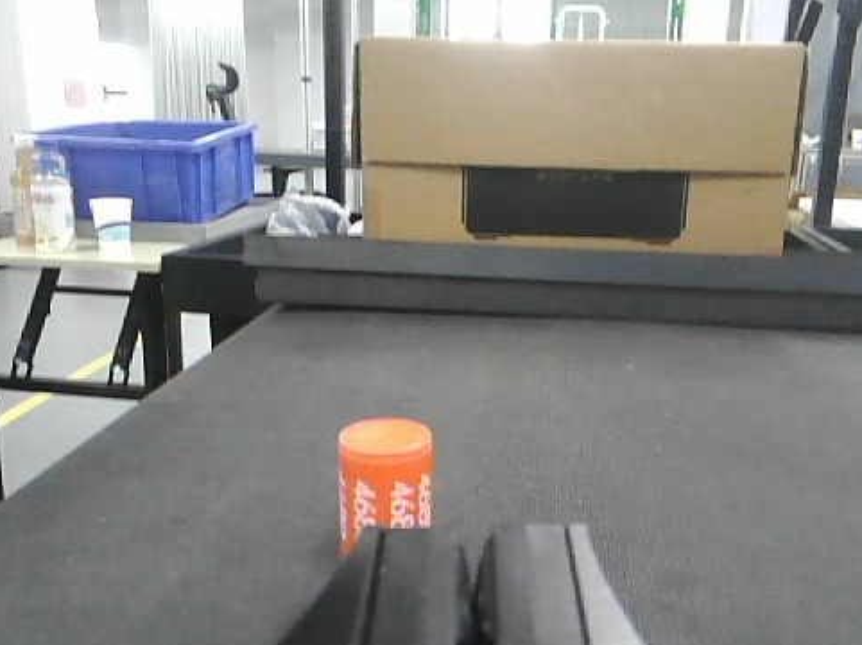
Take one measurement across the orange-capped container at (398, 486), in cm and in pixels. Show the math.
Actual span ≈ 4.3 cm
Endpoints: (341, 486), (431, 486)
Span in the image = 431 - 341 = 90 px
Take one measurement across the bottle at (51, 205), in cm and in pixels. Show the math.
Actual span ≈ 16.2 cm
Endpoints: (48, 152), (55, 250)
Span in the image = √((55 - 48)² + (250 - 152)²) = 98 px
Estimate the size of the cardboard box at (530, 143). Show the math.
Actual span ≈ 47.0 cm
Endpoints: (359, 140), (793, 150)
Span in the image = √((793 - 359)² + (150 - 140)²) = 434 px
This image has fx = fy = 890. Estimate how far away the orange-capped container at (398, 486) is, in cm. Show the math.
Distance = focal length · actual span / span in the image = 890 · 4.3 / 90 = 42.5 cm
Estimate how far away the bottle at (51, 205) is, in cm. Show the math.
Distance = focal length · actual span / span in the image = 890 · 16.2 / 98 = 147.1 cm
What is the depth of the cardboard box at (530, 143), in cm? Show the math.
Distance = focal length · actual span / span in the image = 890 · 47.0 / 434 = 96.4 cm
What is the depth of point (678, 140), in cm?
93.9
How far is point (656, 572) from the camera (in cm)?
46.8
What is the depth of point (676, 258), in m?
0.940
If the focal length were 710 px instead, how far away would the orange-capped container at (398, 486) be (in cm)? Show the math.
Distance = focal length · actual span / span in the image = 710 · 4.3 / 90 = 33.9 cm
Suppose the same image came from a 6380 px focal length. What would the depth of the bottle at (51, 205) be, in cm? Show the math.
Distance = focal length · actual span / span in the image = 6380 · 16.2 / 98 = 1054.7 cm
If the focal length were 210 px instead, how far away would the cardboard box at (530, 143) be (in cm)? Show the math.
Distance = focal length · actual span / span in the image = 210 · 47.0 / 434 = 22.7 cm
